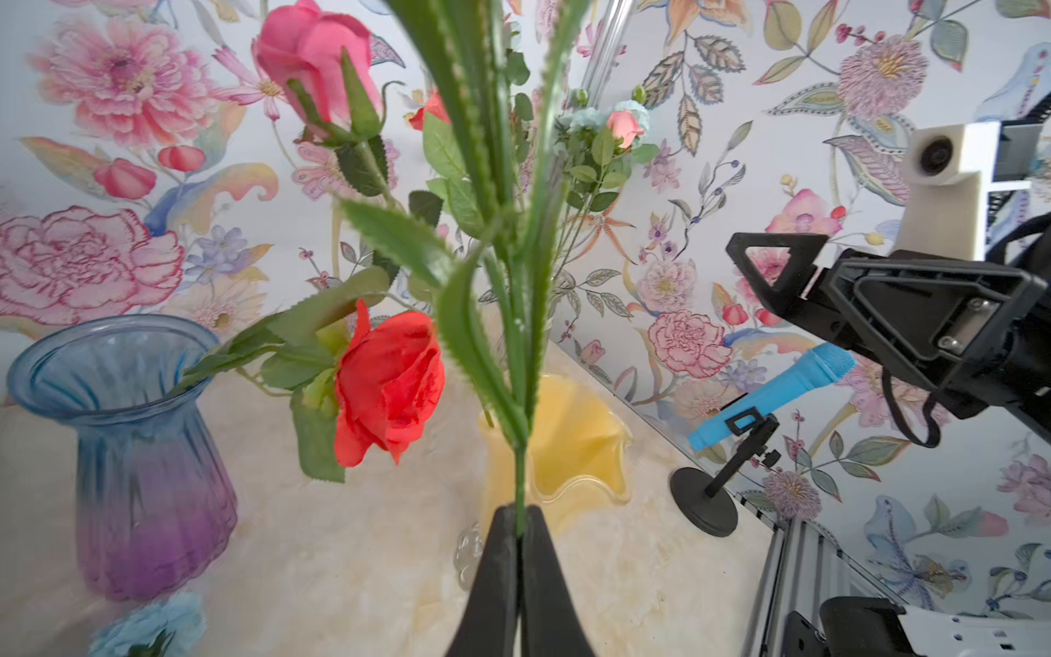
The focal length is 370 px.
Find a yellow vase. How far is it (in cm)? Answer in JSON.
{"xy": [575, 455], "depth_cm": 37.9}
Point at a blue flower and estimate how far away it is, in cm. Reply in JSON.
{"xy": [177, 617], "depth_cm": 28.6}
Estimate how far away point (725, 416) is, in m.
0.545
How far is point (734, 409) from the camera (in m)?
0.540
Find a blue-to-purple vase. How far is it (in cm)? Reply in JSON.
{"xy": [93, 377], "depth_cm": 25.9}
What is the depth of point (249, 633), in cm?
32.5
